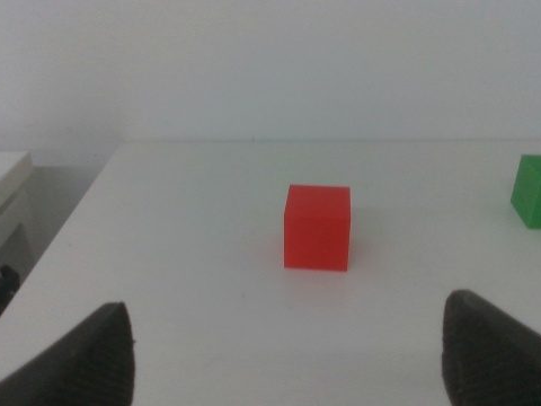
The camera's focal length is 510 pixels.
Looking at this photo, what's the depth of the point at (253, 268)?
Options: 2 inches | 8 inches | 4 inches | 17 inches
17 inches
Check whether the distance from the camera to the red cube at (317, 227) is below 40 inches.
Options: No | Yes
Yes
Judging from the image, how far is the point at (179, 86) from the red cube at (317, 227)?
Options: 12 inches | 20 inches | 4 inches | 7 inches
12 inches
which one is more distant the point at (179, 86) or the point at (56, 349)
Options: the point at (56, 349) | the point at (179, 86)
the point at (179, 86)
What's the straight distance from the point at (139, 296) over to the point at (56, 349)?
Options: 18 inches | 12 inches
12 inches
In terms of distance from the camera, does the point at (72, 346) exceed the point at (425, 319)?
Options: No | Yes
No
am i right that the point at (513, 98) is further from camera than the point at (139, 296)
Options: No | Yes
Yes
